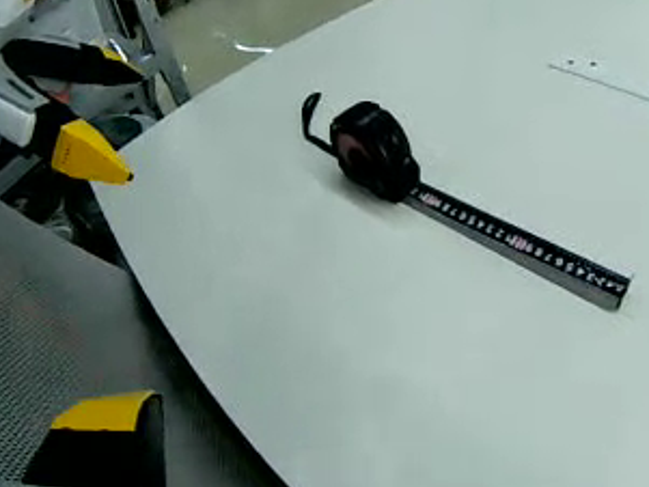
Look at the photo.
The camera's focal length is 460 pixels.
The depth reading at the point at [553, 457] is 25 centimeters.
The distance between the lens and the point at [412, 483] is 27 centimeters.
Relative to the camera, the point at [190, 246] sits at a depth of 48 centimeters.
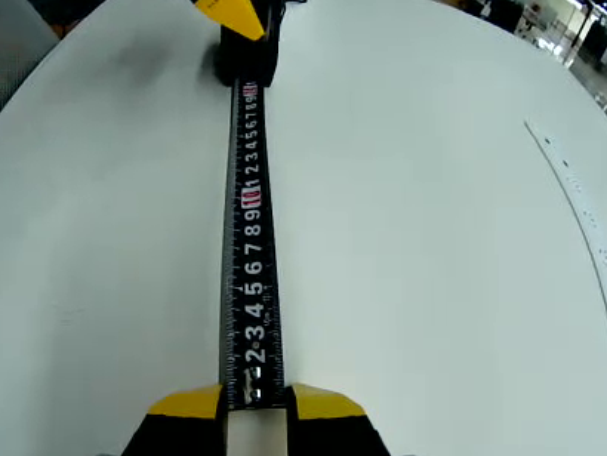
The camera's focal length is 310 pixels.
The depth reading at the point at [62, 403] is 10 centimeters.
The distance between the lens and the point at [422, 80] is 28 centimeters.
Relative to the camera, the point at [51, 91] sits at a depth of 21 centimeters.
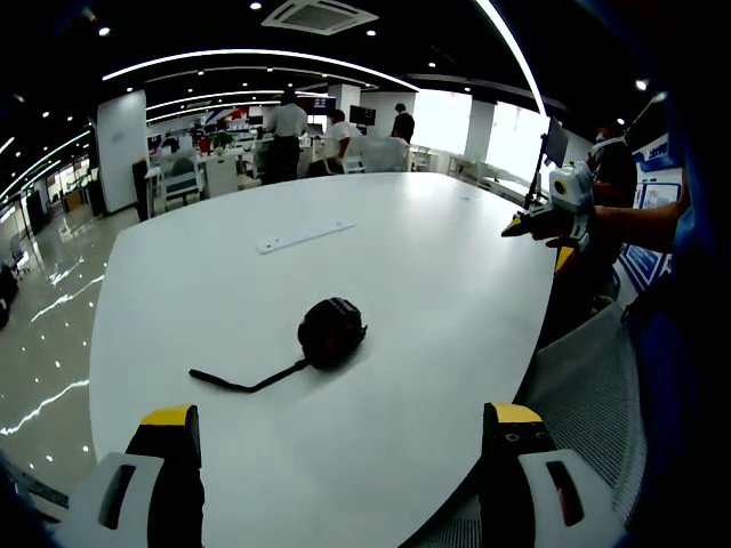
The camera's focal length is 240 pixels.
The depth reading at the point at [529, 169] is 363 centimeters.
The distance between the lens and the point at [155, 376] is 26 centimeters.
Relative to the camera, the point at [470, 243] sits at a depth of 71 centimeters.
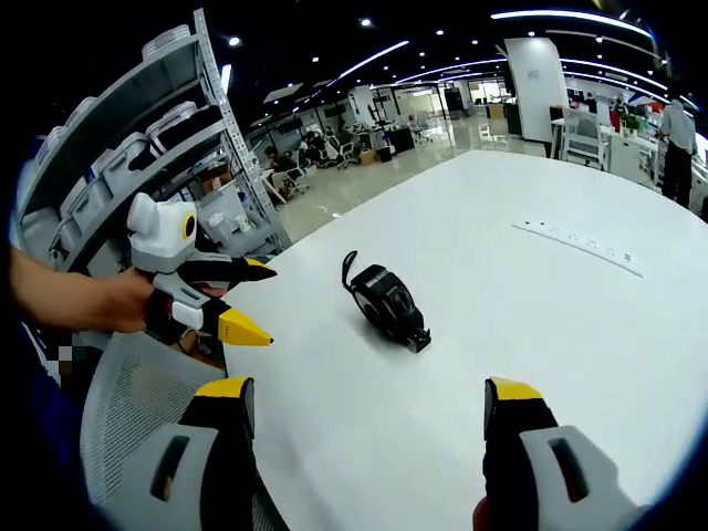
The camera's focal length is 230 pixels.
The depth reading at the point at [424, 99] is 504 centimeters.
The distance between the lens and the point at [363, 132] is 476 centimeters.
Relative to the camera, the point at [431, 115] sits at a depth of 515 centimeters.
